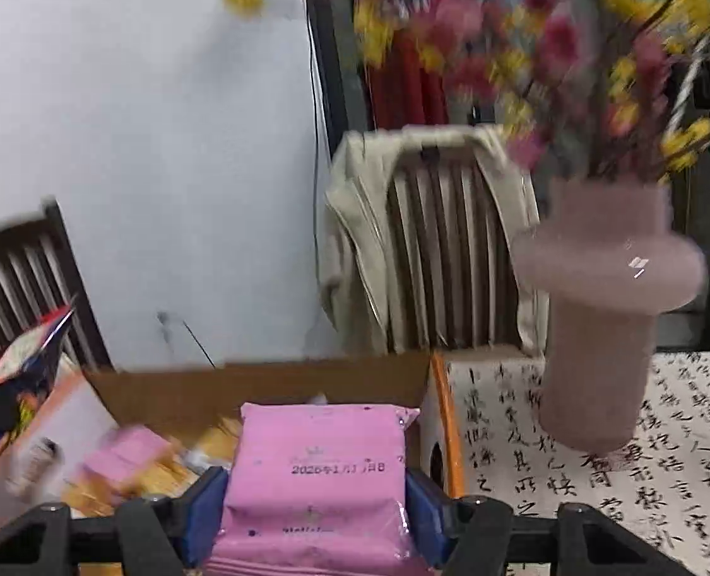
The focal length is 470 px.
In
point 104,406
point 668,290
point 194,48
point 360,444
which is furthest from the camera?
point 194,48

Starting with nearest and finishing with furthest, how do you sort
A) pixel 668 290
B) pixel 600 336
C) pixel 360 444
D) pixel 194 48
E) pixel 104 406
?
pixel 360 444, pixel 668 290, pixel 600 336, pixel 104 406, pixel 194 48

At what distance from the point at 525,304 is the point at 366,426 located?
3.496ft

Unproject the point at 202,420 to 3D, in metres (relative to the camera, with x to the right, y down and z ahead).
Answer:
(-0.129, 0.111, 0.372)

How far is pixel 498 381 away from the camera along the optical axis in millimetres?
416

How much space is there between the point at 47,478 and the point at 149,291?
4.025 ft

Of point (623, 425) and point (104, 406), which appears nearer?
point (623, 425)

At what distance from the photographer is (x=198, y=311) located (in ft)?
5.763

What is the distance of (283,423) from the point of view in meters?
0.140

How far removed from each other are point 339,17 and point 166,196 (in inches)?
36.24

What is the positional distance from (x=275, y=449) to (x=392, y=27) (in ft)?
0.891

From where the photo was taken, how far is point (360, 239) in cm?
104.5

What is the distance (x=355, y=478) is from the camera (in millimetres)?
117

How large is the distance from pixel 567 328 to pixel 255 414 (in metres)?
0.239

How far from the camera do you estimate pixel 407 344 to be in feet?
3.748

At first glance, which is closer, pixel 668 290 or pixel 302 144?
pixel 668 290

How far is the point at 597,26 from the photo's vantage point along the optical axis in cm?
22.5

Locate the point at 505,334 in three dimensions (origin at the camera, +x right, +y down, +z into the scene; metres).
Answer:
(0.384, 0.109, 1.150)

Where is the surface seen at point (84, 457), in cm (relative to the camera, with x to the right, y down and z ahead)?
(-23.5, 14.1, 33.8)

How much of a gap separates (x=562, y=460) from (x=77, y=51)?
4.857 feet

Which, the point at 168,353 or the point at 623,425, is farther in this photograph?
the point at 168,353

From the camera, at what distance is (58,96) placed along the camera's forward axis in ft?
3.315

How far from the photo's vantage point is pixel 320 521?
10.8 centimetres
